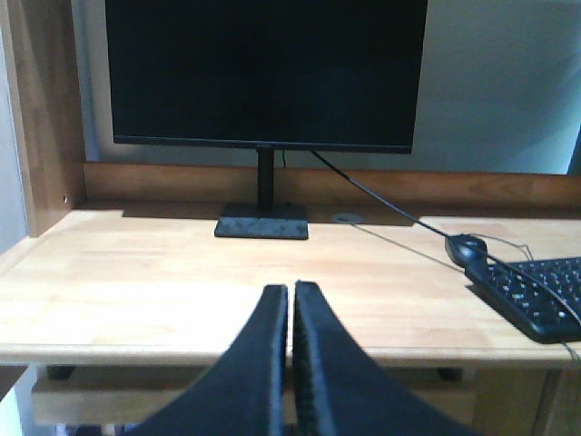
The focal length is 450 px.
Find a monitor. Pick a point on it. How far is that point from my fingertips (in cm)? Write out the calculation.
Where the fingertips would meet: pixel (292, 314), depth ≈ 12.0 cm
Monitor: pixel (262, 72), depth ≈ 78.3 cm
Ahead = object depth - fingertip depth = 78.3 - 12.0 = 66.3 cm
Right of the fingertips ≈ -5.2 cm
Down from the fingertips ≈ -25.6 cm
Straight-line distance = sqrt(ahead^2 + right^2 + down^2) = sqrt(66.3^2 + (-5.2)^2 + (-25.6)^2) = 71.3 cm
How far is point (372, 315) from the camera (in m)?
0.590
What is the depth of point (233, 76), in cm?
78.4
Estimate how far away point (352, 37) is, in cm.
77.3
